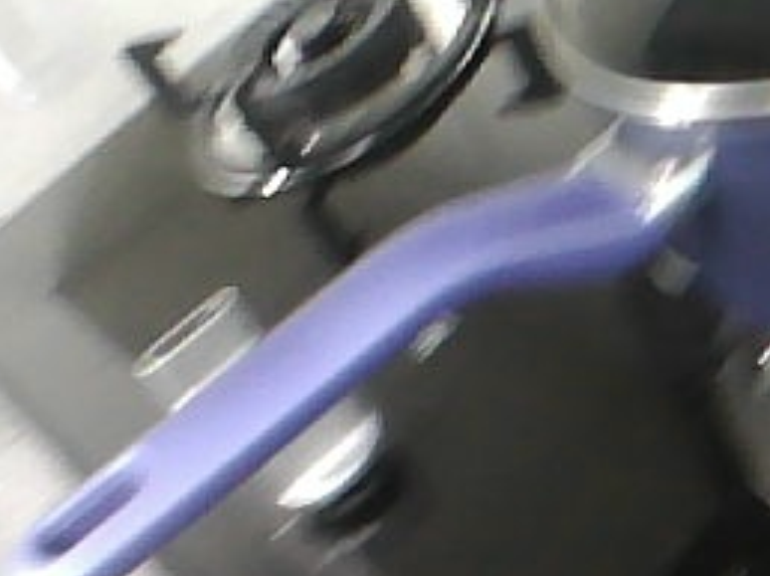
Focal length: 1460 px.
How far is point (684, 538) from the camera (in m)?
0.441
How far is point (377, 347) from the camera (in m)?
0.324
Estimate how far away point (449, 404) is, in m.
0.540
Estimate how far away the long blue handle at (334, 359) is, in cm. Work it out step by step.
Physical size ≈ 16.3 cm
Edge pixels: (19, 551), (621, 185)
Size in the image = √((621 − 19)² + (551 − 185)²) = 705 px
Distance from the camera = focal length × physical size / size in the image = 1460 × 16.3 / 705 = 33.8 cm
